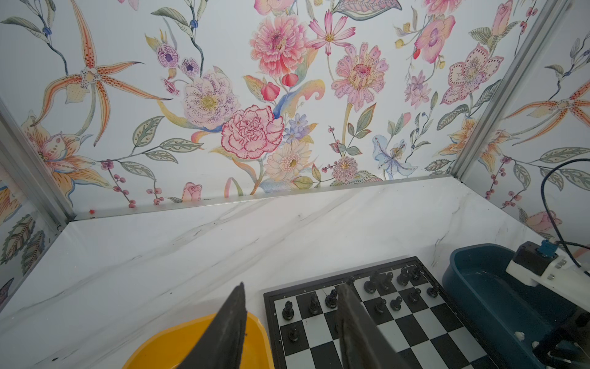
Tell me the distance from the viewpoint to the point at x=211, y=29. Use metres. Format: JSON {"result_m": 0.394}
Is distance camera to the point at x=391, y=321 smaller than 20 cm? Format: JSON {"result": false}
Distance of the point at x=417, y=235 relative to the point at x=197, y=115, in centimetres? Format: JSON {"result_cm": 58.0}
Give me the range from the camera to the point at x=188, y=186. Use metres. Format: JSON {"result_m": 0.543}
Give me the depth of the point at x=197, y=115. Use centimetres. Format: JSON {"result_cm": 46.6}
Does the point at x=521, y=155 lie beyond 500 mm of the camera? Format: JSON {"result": true}
